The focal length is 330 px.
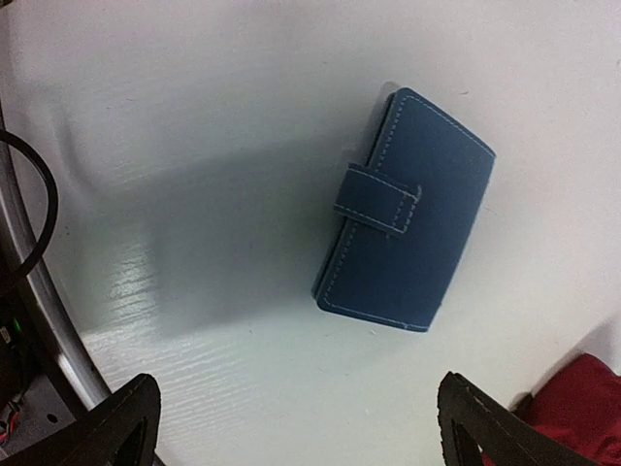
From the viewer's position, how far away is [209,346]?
158 millimetres

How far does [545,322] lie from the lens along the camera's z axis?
24.1cm

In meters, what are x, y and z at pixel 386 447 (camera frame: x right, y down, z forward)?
(0.065, 0.169, 0.210)

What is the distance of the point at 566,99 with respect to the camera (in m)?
0.204

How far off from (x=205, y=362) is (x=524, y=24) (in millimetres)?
318

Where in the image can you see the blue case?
(403, 209)

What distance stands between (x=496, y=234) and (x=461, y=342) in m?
0.080

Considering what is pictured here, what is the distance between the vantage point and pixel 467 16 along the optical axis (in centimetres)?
16.6

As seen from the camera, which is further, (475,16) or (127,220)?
(475,16)

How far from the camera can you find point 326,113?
0.154 meters

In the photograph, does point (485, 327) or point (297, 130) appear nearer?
point (297, 130)

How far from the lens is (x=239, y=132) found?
0.145 meters

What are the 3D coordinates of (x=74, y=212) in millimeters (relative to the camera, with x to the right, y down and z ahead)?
(-106, -7, 129)

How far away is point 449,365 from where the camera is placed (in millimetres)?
210

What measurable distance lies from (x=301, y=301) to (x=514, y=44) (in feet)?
0.760

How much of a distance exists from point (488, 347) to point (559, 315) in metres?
0.109

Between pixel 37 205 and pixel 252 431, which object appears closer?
pixel 37 205

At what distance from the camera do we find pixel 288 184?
0.155m
